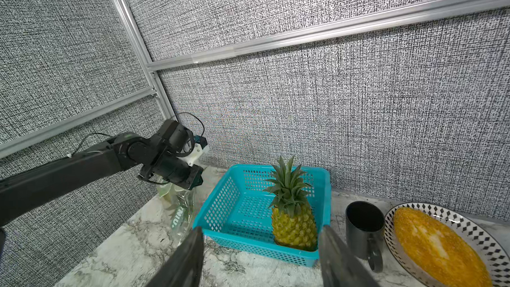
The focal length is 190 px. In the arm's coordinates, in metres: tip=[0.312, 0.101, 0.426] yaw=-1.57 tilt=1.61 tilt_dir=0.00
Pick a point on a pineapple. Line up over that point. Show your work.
Pineapple: at (294, 222)
Going straight down, the gripper lands: below the image
Error right in the image: about 0.013 m
Error up in the image: about 0.240 m
Image right, in the arm's axes = (cos(yaw), sin(yaw)) = (cos(-1.57), sin(-1.57)) = (0.001, -1.000)
Image up, in the arm's axes = (-sin(yaw), cos(yaw)) = (1.000, 0.001)
Move = error right * image right + error up * image up = 0.013 * (0.001, -1.000) + 0.240 * (1.000, 0.001) = (0.240, -0.013) m
New position = tip + move = (0.312, 0.101) + (0.240, -0.013) = (0.552, 0.088) m
Length of the move = sqrt(0.240^2 + (-0.013)^2) = 0.240 m
Lined up to begin with (within 0.02 m)? 0.240 >= 0.02, so no
